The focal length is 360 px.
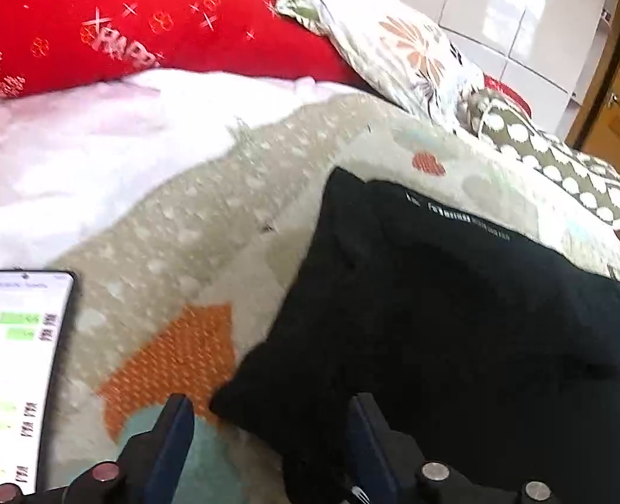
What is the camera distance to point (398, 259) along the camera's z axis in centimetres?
27.0

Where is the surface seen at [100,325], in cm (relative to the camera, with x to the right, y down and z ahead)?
(-11.9, 3.9, 18.0)

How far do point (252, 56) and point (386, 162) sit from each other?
339 mm

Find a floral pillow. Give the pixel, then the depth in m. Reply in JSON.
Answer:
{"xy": [407, 55], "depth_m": 0.592}

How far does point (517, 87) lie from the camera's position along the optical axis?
171.0cm

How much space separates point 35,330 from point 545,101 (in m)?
2.37

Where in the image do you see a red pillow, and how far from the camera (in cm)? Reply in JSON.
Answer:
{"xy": [82, 32], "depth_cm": 40.6}

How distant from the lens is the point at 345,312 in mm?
220

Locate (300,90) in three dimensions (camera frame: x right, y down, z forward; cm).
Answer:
(-1.1, -28.9, 60.7)

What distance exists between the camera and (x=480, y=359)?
0.22 m

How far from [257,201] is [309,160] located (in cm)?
10.8

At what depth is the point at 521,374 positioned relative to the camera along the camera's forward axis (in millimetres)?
213

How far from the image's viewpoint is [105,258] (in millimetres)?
219

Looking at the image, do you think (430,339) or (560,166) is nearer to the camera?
(430,339)

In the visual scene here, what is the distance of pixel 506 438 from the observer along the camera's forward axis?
175 millimetres

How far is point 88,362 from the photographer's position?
16.1 centimetres

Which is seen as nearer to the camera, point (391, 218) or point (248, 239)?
point (248, 239)

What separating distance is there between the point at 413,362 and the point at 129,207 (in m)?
0.23
